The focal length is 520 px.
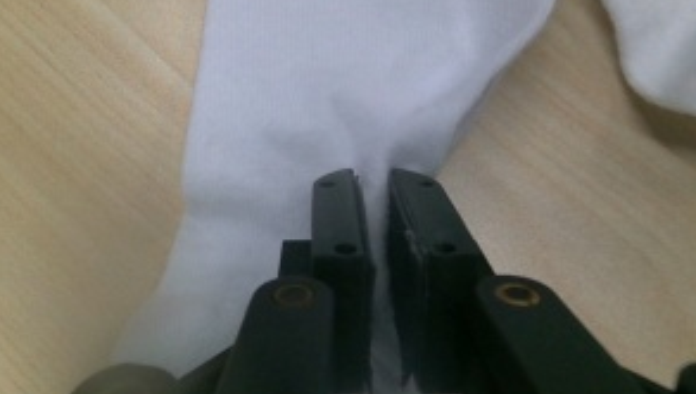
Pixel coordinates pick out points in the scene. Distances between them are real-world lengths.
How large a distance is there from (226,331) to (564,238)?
0.243 feet

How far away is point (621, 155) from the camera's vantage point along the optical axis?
4.65 inches

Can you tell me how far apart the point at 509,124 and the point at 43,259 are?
0.359 feet

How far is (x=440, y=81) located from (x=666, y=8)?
0.064 m

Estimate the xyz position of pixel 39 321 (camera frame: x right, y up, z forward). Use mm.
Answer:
(-68, -27, 111)

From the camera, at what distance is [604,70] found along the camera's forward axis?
12.1 centimetres

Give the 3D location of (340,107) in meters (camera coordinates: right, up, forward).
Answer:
(-0.001, 0.018, 0.102)

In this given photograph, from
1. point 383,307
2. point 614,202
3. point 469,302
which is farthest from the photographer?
point 614,202

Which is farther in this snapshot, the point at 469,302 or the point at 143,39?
the point at 143,39

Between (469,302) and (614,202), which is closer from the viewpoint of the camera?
(469,302)

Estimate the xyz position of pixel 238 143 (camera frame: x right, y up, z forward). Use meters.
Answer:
(-0.021, 0.010, 0.100)

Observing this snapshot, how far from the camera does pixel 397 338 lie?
0.304 feet

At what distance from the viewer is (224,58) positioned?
114 millimetres

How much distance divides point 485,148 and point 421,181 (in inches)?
1.23

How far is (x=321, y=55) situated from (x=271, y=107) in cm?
1.5

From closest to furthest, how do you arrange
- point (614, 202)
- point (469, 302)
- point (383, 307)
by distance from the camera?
point (469, 302)
point (383, 307)
point (614, 202)

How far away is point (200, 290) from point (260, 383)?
0.188ft

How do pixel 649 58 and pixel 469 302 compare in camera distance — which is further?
pixel 649 58

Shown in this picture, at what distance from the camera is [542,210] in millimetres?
116

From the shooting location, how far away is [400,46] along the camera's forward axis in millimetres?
105

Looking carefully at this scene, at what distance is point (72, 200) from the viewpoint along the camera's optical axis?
0.115m

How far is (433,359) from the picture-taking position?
77 millimetres

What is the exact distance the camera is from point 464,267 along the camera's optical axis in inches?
2.91
